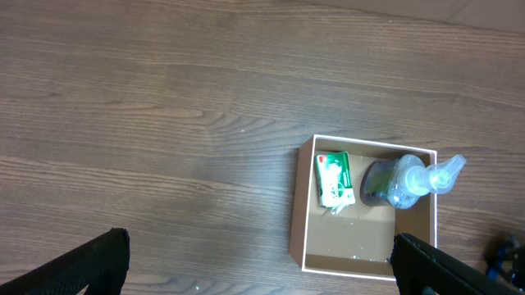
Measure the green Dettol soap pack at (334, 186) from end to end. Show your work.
Actual span ≈ 10.4 cm
Edge pixels: (331, 153), (338, 211)
Apparent span = √((338 − 331)² + (211 − 153)²) = 58 px
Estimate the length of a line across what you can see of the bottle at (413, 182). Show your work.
Actual span ≈ 7.0 cm
Edge pixels: (413, 155), (413, 204)
Apparent span = 204 − 155 = 49 px
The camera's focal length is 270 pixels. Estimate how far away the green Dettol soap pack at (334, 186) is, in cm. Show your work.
Distance from the camera = focal length × actual span / apparent span = 270 × 10.4 / 58 = 48.4 cm
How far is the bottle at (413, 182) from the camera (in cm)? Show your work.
Distance from the camera = focal length × actual span / apparent span = 270 × 7.0 / 49 = 38.6 cm
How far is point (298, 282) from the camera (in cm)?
43.9
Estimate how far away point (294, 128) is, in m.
0.485
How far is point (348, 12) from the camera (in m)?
0.535
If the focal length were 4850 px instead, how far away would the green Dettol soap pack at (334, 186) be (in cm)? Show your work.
Distance from the camera = focal length × actual span / apparent span = 4850 × 10.4 / 58 = 869.7 cm
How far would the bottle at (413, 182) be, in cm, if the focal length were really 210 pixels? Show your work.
Distance from the camera = focal length × actual span / apparent span = 210 × 7.0 / 49 = 30.0 cm
